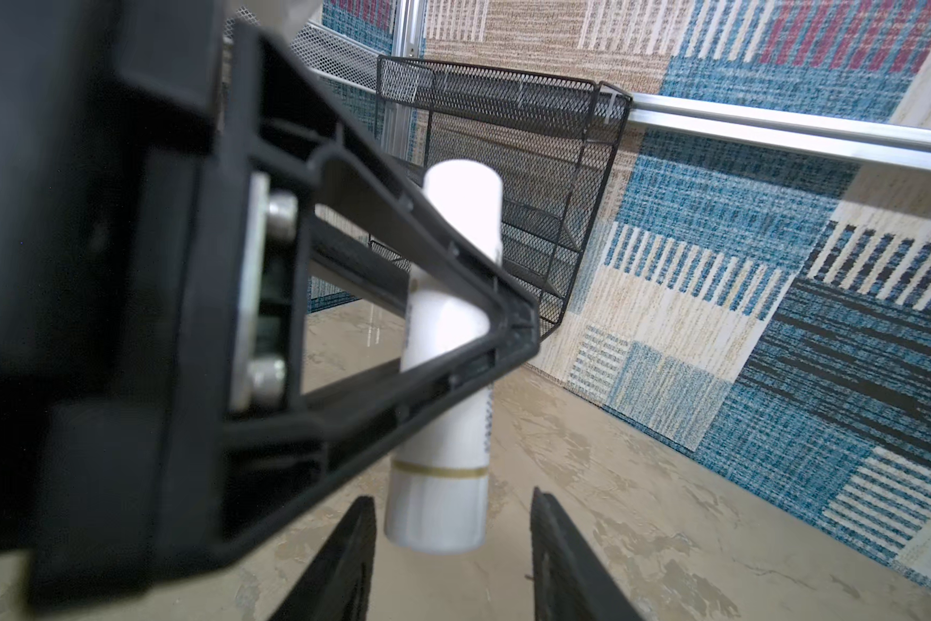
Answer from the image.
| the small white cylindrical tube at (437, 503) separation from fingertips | 1.9 centimeters |
